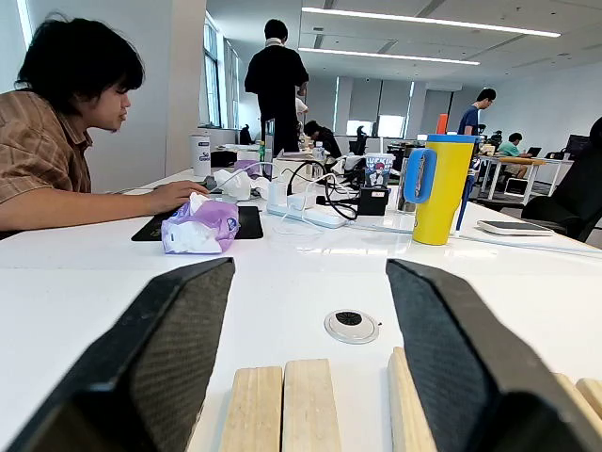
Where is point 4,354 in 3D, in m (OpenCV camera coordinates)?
(-0.270, 0.098, 0.248)

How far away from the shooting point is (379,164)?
86.8 cm

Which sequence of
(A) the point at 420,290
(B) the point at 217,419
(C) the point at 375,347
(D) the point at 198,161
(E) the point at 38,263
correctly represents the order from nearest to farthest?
(A) the point at 420,290 < (B) the point at 217,419 < (C) the point at 375,347 < (E) the point at 38,263 < (D) the point at 198,161

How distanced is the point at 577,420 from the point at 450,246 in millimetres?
593

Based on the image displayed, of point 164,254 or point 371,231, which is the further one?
point 371,231

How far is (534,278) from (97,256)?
692 mm

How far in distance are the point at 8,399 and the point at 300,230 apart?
0.50 meters

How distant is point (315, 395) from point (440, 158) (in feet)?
1.57

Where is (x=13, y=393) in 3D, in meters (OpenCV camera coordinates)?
(-0.225, 0.114, 0.213)

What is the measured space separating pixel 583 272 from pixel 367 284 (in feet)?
1.28

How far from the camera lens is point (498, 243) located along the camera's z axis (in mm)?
602

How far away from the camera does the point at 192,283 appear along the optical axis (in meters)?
0.07

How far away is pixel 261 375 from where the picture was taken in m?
0.22

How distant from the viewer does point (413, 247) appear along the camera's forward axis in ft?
1.84

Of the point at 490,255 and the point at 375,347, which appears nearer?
the point at 375,347

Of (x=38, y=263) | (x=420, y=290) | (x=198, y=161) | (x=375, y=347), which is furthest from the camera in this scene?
(x=198, y=161)

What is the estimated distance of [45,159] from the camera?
0.60m

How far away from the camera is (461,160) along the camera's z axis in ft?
1.71

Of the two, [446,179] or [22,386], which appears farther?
[446,179]

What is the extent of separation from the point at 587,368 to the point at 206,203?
532 mm

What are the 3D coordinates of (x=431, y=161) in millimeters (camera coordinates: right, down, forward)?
(229, -152, 523)

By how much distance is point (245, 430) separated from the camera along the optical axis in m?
0.18

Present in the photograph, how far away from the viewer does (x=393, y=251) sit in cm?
53.3
